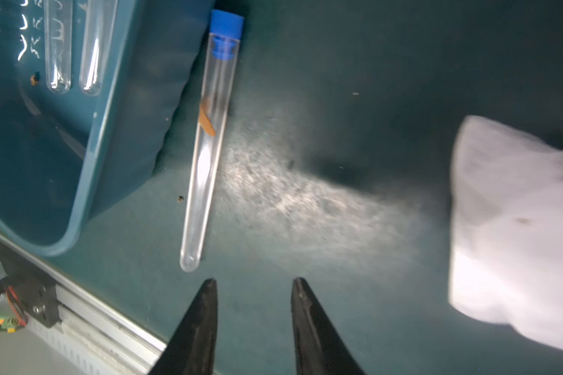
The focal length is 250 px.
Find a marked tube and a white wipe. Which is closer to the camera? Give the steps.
Marked tube: at (207, 141), depth ≈ 15.2 cm
White wipe: at (519, 237), depth ≈ 9.9 cm
Depths: 9.9 < 15.2
Answer: white wipe
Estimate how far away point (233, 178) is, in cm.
15.8
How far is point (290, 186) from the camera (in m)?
0.144
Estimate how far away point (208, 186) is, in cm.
16.5
